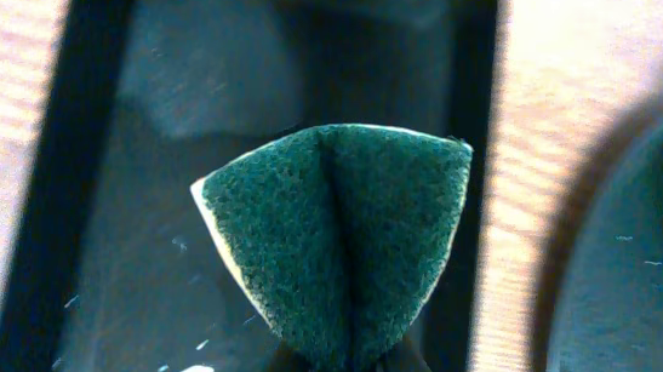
Query: camera to the spot at pixel (x=555, y=116) distance pls
Answer in millimeters.
Result: 234 millimetres
Query: Work out whether the spot at pixel (x=87, y=227) or the spot at pixel (x=302, y=303) is the more distant one.
Result: the spot at pixel (x=87, y=227)
Query: Ranking the spot at pixel (x=79, y=22) and the spot at pixel (x=395, y=91) by distance from the camera, which comes out farther?
Result: the spot at pixel (x=395, y=91)
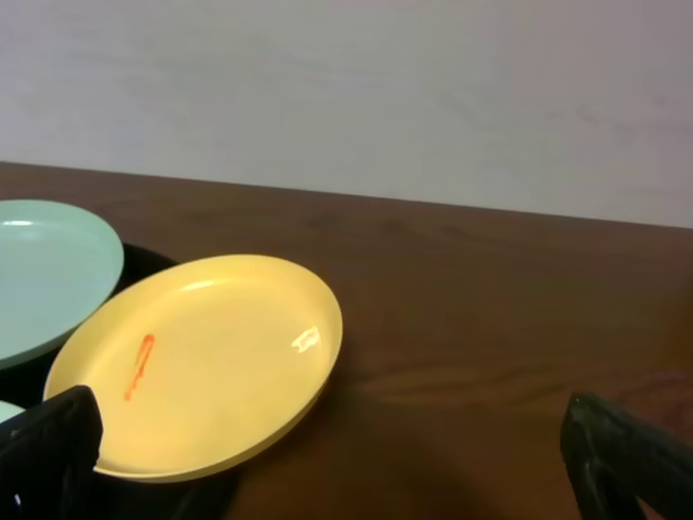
Query: camera to the spot at pixel (x=607, y=156) distance pls
Answer in millimeters.
Result: 587 millimetres
Query: Work out whether the spot at pixel (x=305, y=224) or the spot at pixel (x=104, y=319) is the more distant one.
Result: the spot at pixel (x=305, y=224)
Query: Ranking the spot at pixel (x=28, y=59) and the spot at pixel (x=208, y=357) by distance from the camera, which comes out farther?
Result: the spot at pixel (x=28, y=59)
